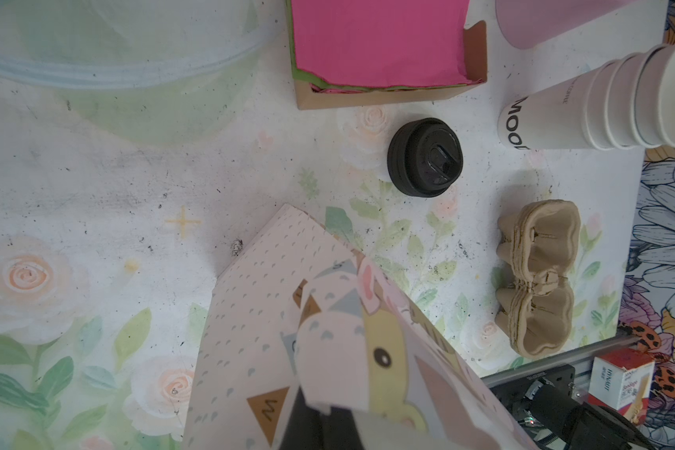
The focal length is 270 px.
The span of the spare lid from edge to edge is 9 cm.
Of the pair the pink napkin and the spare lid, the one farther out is the spare lid.
